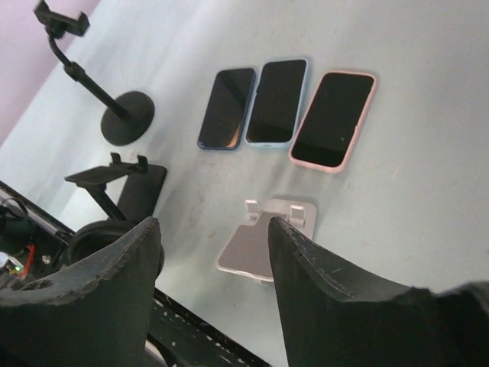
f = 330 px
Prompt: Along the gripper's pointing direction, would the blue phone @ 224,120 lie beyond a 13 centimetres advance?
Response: Yes

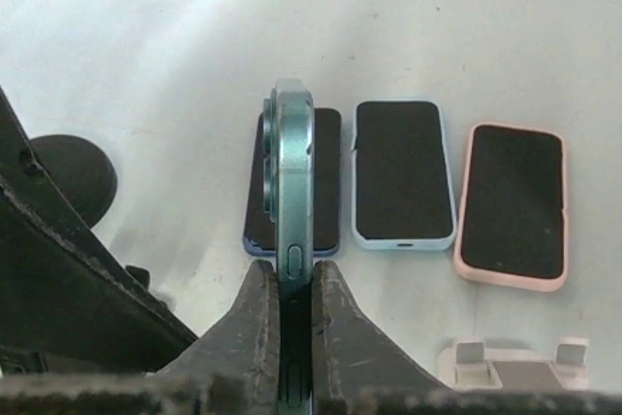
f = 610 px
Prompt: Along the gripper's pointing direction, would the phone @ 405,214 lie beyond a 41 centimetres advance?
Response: No

